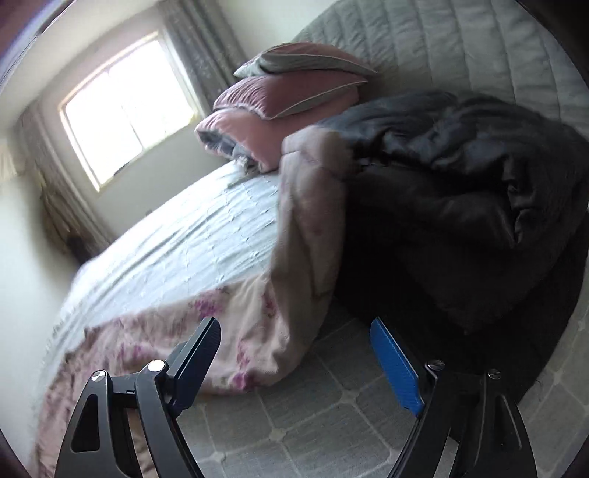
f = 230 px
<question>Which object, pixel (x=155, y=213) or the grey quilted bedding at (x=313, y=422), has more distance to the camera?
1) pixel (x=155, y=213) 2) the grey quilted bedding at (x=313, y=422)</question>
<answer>1) pixel (x=155, y=213)</answer>
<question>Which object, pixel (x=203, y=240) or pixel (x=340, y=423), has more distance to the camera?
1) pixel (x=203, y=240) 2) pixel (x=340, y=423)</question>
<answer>1) pixel (x=203, y=240)</answer>
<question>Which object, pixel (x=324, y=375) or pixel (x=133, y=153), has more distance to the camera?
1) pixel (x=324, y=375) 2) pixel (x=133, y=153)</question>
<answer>2) pixel (x=133, y=153)</answer>
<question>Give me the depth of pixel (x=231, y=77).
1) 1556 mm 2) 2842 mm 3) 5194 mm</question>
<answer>1) 1556 mm</answer>
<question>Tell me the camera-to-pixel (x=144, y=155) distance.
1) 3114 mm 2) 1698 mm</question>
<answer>2) 1698 mm</answer>
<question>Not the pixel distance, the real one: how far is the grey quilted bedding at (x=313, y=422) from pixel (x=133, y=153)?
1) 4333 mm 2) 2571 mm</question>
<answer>2) 2571 mm</answer>
